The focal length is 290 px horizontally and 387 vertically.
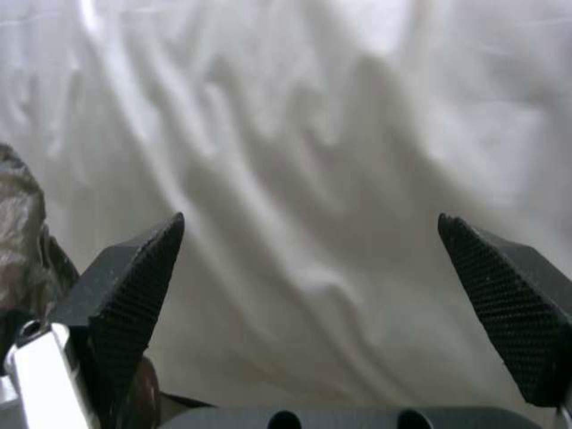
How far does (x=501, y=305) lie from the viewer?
0.289ft

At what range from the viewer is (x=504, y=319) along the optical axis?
8.7 cm

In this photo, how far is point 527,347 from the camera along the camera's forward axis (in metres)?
0.079

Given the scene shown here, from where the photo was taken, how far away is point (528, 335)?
7.9cm
